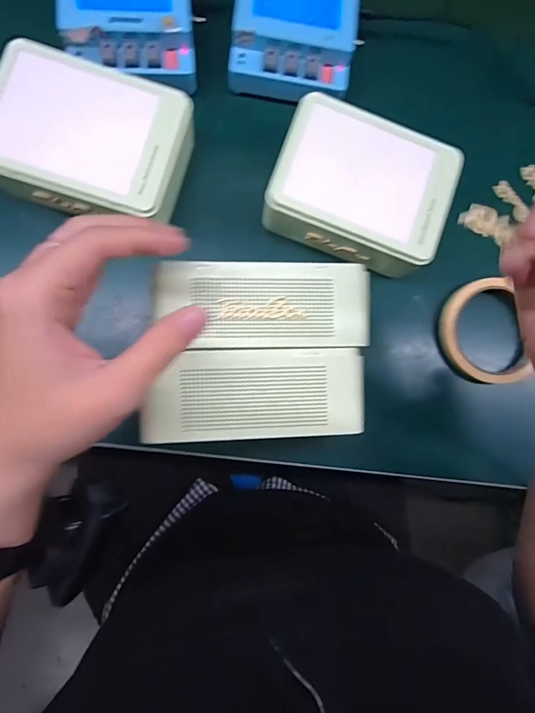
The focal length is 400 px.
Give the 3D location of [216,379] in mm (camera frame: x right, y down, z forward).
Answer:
(-31, 14, 245)

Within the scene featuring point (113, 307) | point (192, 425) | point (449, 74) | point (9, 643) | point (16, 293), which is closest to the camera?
point (16, 293)

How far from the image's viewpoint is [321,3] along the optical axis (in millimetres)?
331

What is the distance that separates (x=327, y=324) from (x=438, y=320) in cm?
16.8

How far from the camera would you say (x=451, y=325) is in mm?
359

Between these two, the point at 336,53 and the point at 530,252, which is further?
the point at 336,53

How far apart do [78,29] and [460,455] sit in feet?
1.58

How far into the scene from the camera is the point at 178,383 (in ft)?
0.78

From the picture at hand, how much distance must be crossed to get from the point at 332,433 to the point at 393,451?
18.1 cm

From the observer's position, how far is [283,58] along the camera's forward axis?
0.34 m

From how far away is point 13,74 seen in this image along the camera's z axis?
0.29 m

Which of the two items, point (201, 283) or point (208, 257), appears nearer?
point (201, 283)

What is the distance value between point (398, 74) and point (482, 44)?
0.09 m

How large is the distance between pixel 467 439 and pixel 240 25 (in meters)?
0.41

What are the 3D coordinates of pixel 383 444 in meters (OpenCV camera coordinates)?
(0.116, 0.088, 0.408)

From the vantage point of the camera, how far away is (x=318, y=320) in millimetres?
251

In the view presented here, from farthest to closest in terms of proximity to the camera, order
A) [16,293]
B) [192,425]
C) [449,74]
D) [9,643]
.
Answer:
[449,74], [9,643], [192,425], [16,293]

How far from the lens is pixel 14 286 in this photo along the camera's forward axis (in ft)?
0.51

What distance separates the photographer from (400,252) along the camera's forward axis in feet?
1.03

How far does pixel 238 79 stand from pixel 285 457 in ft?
1.08

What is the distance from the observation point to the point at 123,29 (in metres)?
0.31

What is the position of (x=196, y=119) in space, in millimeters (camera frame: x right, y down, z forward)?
(-64, -214, 355)

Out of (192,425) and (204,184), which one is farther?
(204,184)
